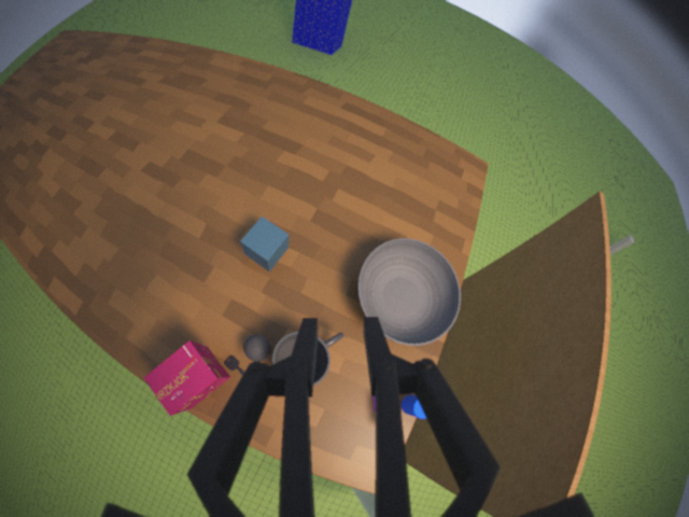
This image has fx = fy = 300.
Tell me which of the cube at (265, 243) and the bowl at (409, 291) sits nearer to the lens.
the cube
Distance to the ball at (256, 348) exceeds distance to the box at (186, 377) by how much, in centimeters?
8.5 centimetres
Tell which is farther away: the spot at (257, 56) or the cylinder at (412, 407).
the spot at (257, 56)
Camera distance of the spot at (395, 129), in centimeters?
69.1 centimetres
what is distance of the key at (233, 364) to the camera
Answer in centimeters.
44.1 centimetres
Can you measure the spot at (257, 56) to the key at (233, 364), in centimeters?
201.8 centimetres
